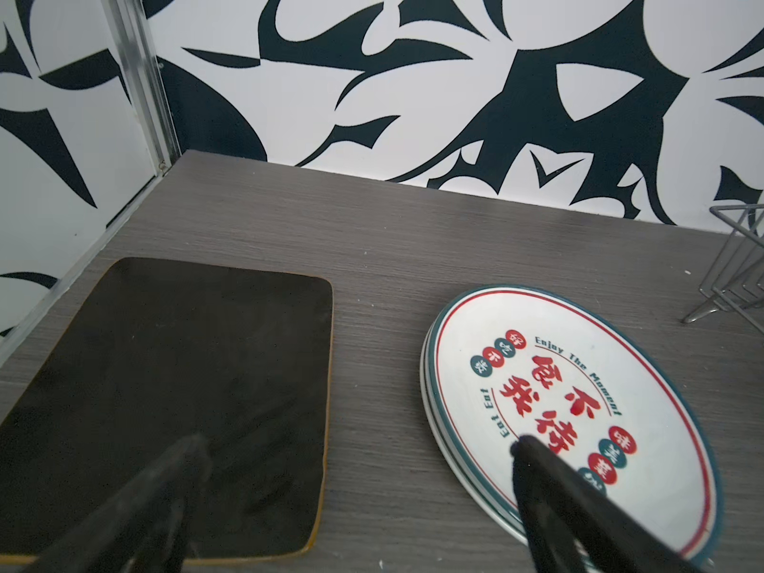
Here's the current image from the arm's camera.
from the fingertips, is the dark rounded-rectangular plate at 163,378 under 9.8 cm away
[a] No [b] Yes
a
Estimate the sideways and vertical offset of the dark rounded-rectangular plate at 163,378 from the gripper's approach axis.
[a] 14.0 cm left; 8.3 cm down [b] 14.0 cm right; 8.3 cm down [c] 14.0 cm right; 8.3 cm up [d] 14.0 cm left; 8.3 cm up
a
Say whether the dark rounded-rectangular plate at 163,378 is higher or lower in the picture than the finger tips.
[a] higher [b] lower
a
